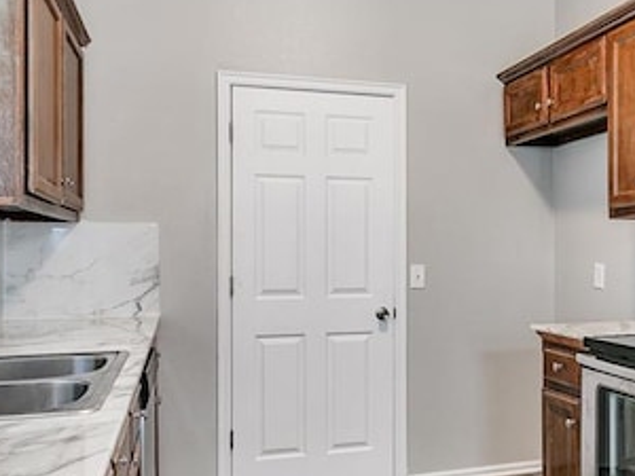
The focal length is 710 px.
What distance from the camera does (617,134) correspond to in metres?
2.64

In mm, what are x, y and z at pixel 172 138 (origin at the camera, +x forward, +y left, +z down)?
(3563, 679, -480)

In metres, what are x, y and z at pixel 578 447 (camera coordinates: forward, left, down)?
(2.52, -0.97, 0.77)

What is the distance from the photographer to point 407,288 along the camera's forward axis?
3.72 metres

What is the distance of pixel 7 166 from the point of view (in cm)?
223

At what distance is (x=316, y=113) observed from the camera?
3662 millimetres

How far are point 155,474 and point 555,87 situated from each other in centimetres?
254

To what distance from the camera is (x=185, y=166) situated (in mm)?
3566

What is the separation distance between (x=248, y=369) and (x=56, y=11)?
182cm

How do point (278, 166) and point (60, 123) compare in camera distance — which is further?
point (278, 166)

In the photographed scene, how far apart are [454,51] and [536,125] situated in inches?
27.5

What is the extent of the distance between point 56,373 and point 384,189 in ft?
6.38

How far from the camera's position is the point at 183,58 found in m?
3.57

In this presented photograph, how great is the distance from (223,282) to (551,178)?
186 cm

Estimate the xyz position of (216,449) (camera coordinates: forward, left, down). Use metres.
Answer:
(3.55, 0.47, 1.03)

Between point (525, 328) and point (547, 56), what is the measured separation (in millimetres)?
1498

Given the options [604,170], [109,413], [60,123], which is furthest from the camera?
[604,170]

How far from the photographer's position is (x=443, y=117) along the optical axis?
376cm

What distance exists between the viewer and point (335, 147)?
3676 millimetres

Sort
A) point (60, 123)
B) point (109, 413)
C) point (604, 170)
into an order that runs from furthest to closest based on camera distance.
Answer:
point (604, 170), point (60, 123), point (109, 413)

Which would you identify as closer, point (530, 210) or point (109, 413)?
point (109, 413)

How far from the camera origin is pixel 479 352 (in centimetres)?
379

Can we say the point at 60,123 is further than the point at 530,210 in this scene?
No
